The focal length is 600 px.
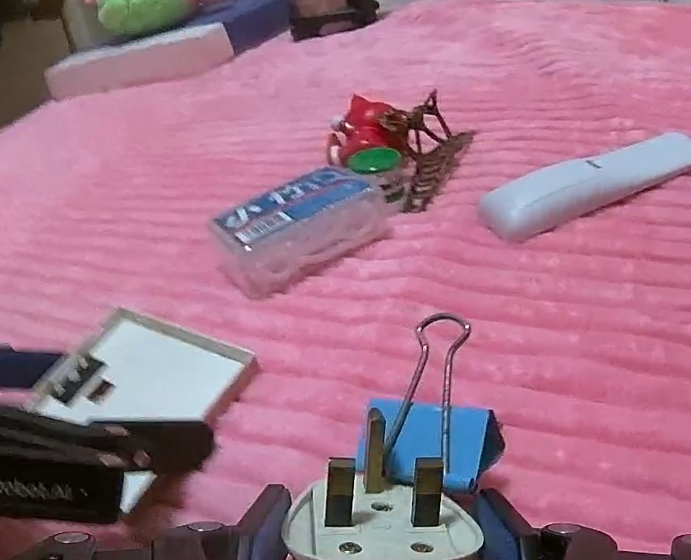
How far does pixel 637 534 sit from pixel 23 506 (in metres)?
0.171

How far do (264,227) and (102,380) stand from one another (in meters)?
0.107

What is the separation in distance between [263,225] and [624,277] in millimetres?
172

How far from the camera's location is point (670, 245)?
0.840 feet

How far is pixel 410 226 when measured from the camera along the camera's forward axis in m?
0.323

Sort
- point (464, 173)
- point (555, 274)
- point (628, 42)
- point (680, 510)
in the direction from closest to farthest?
point (680, 510)
point (555, 274)
point (464, 173)
point (628, 42)

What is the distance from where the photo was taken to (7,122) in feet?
5.167

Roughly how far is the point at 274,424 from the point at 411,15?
0.650 m

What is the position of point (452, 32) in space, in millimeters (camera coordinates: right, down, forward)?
(113, -274, 623)

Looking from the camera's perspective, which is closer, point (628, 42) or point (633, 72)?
point (633, 72)

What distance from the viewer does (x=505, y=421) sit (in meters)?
0.199

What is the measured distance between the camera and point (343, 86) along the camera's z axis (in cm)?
55.5

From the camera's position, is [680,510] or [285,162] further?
[285,162]

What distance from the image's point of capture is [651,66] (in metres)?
0.438

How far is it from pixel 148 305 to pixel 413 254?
144 mm

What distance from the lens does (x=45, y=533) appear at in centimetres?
20.1

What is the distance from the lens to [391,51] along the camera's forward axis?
621mm

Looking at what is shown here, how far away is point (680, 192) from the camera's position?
0.954 ft

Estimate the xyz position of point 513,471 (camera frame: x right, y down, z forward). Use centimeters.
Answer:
(5.3, 6.0, 18.1)

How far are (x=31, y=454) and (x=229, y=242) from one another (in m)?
0.176

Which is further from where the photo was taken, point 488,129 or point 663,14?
point 663,14

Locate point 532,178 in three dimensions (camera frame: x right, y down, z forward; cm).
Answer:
(9.7, -5.5, 30.5)

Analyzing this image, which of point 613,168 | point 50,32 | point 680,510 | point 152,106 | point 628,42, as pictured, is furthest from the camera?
point 50,32
